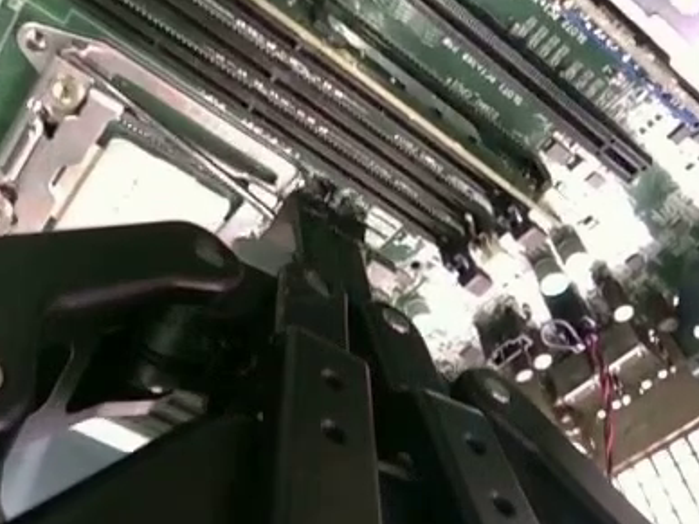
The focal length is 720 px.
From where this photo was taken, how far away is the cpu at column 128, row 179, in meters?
Roughly 0.191 meters from the viewpoint.

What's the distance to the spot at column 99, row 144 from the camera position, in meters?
Depth: 0.186 meters.

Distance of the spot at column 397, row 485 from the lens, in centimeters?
Its depth is about 9.1 centimeters.

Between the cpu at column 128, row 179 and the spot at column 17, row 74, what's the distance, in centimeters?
4.0 centimeters or so.

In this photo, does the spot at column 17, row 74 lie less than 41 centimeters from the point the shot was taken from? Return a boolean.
True

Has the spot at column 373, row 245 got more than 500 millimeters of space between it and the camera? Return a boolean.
False

